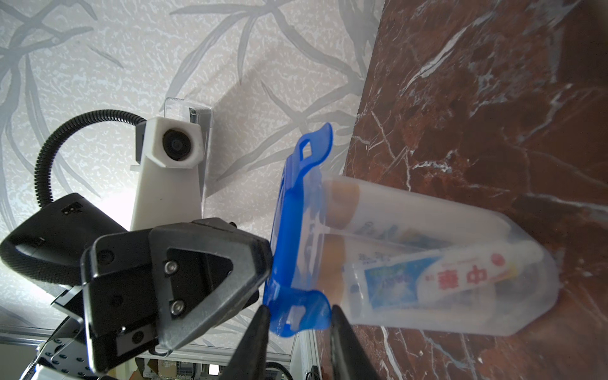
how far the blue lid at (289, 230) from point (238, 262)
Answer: about 3.2 cm
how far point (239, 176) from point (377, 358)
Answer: about 45.2 cm
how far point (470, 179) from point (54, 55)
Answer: about 76.6 cm
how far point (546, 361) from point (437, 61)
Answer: about 24.8 cm
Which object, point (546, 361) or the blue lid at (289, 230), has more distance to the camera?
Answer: point (546, 361)
